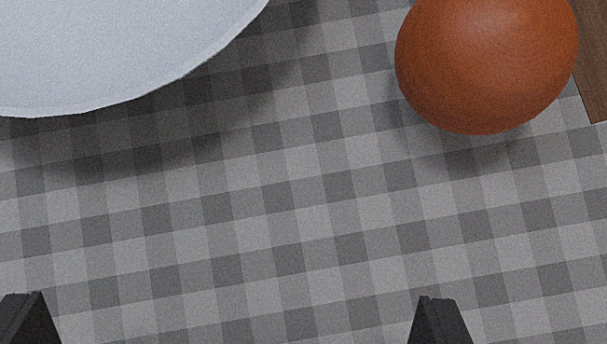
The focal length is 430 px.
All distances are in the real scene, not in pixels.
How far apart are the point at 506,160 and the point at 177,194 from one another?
0.134 metres

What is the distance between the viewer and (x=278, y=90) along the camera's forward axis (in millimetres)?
177

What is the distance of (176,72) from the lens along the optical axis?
129 mm

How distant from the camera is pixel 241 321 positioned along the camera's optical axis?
0.168 metres

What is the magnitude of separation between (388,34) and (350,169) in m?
0.060

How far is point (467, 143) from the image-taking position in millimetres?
177

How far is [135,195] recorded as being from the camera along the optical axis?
0.171 m

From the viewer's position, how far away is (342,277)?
0.171m

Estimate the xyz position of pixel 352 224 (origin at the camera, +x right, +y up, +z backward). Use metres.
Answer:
(0.020, -0.021, -0.173)

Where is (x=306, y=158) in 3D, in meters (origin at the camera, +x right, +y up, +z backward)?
(0.001, 0.005, -0.175)

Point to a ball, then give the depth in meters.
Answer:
[486,49], 0.125 meters

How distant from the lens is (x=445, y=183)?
175 mm

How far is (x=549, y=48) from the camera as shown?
12.5cm
